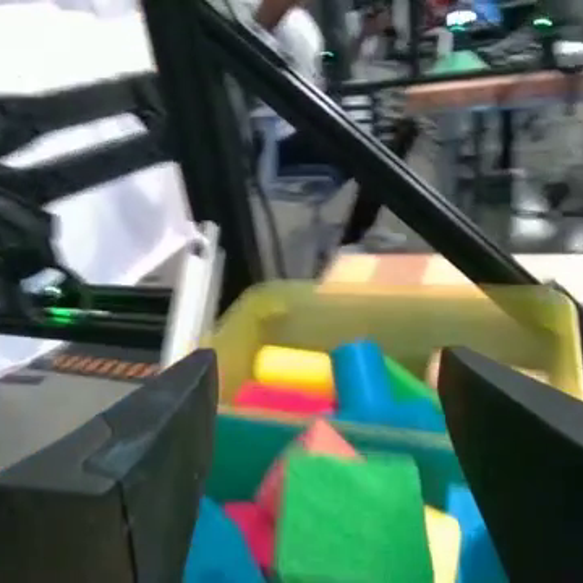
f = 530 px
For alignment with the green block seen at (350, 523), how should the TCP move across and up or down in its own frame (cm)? Right by 1.1 centimeters, then down by 5.7 centimeters
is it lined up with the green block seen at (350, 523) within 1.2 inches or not No
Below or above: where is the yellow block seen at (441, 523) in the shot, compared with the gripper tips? Below
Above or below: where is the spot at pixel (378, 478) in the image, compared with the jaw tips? Below
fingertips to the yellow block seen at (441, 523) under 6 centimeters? No
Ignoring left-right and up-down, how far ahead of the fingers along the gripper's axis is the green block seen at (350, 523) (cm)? 2.0 centimeters
